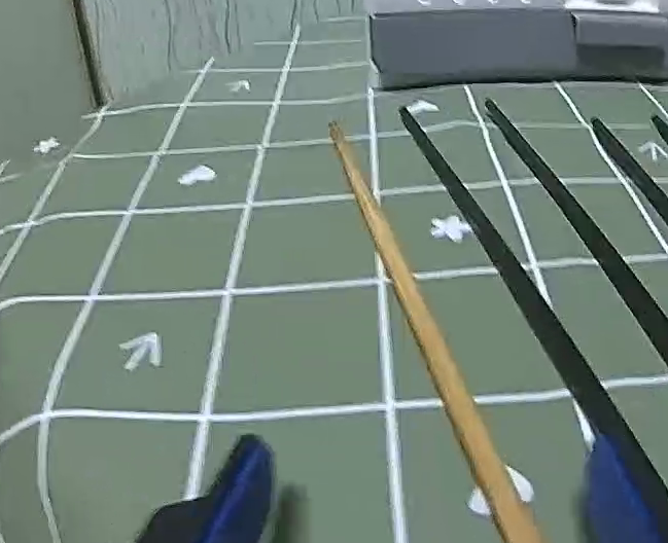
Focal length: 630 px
Query: what depth is the point at <132, 296> at
Give it in centimetres.
Result: 20.2 cm
Query: Compute the norm of the vector from the point at <430, 352> to the point at <132, 296>. Give it in centimetres.
Result: 10.0 cm
Query: Depth of the point at <38, 422> from the viewer? Give it in centimetres.
Result: 16.4 cm
Query: is the camera less than 30 cm away from the point at <430, 352>
(Y/N)
Result: Y
